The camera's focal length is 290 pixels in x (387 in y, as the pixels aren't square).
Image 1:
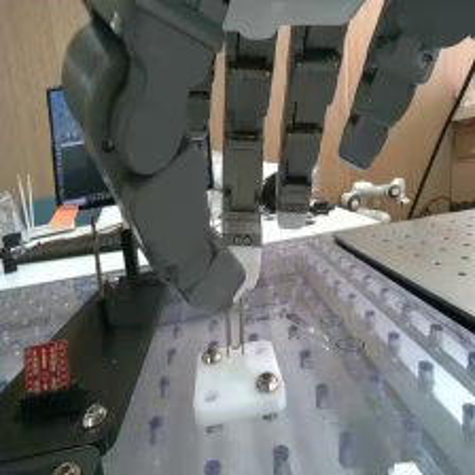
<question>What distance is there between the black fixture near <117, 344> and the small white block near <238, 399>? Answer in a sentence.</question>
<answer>The Euclidean distance from the black fixture near <117, 344> to the small white block near <238, 399> measures 3.7 in.</answer>
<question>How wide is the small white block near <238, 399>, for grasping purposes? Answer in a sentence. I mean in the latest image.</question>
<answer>The true width of the small white block near <238, 399> is 1.5 in.</answer>
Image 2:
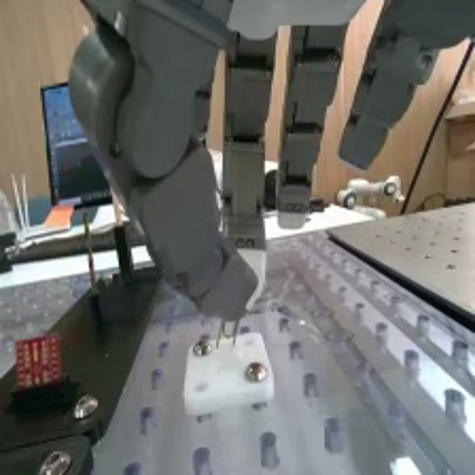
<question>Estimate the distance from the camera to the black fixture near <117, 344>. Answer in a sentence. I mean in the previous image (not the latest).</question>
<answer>The z-distance from the camera to the black fixture near <117, 344> is 7.0 in.</answer>
